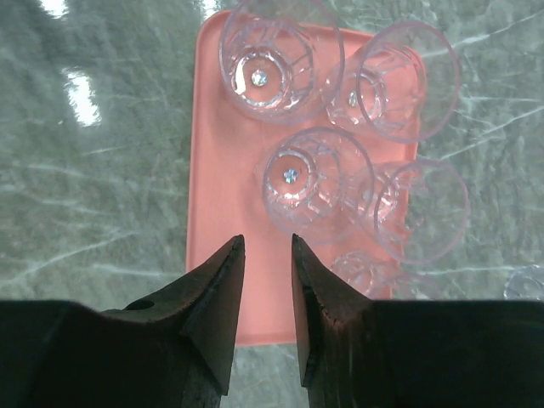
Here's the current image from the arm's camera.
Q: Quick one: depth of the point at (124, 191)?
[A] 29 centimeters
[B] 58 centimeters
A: A
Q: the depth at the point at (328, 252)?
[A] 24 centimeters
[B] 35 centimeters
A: B
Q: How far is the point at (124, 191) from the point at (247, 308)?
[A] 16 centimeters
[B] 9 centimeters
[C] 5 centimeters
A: A
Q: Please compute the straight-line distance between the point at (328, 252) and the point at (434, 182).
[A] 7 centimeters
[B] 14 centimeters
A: B
